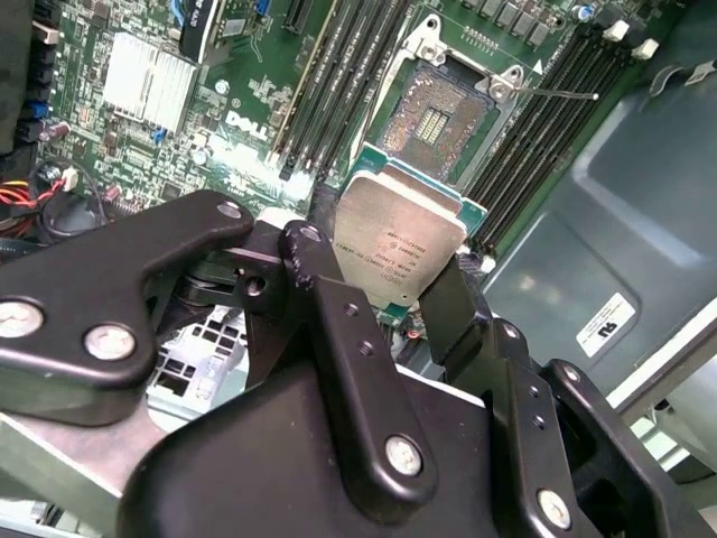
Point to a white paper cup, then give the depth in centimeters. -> I can't see the white paper cup here.
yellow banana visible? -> No.
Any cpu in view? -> Yes.
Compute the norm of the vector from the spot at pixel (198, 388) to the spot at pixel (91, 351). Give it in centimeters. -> 25.2 cm.
